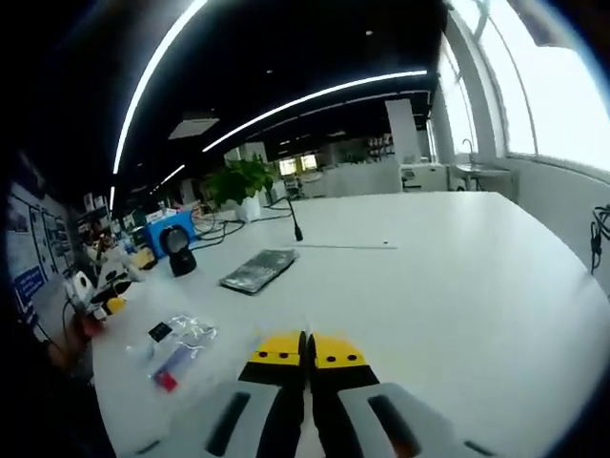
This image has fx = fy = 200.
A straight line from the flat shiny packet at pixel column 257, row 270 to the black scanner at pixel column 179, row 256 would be 259 millimetres long.
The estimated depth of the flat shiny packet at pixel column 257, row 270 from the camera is 399 millimetres.
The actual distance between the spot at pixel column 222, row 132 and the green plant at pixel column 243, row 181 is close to 4505 millimetres.
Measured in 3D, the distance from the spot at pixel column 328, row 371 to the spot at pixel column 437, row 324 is 180 millimetres.
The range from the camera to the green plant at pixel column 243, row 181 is 868 millimetres.
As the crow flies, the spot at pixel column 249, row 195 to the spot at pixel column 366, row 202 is 517 millimetres.
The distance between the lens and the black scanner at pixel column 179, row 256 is 456 millimetres.
